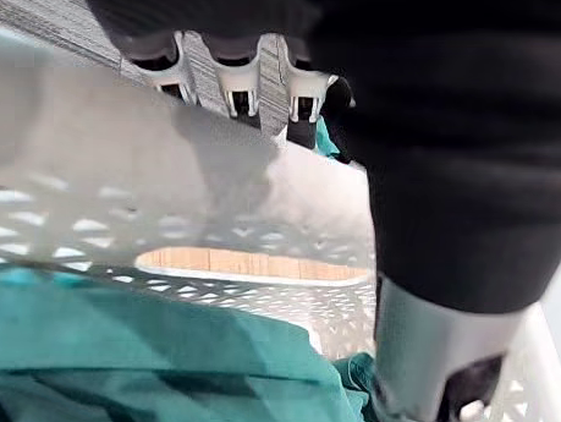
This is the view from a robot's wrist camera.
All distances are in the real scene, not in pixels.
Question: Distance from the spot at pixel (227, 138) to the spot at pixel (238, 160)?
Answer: Approximately 0.5 cm

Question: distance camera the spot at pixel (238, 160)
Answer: Approximately 8.1 cm

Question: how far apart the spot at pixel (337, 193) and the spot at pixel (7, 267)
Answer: Approximately 7.5 cm

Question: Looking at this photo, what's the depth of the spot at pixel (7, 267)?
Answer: Approximately 7.7 cm

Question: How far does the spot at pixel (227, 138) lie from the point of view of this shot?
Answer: Approximately 7.8 cm

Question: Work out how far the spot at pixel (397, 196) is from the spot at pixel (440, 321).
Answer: Approximately 2.2 cm

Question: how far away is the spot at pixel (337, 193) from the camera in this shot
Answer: Approximately 9.9 cm

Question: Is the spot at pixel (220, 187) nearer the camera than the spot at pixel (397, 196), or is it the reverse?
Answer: The spot at pixel (397, 196)

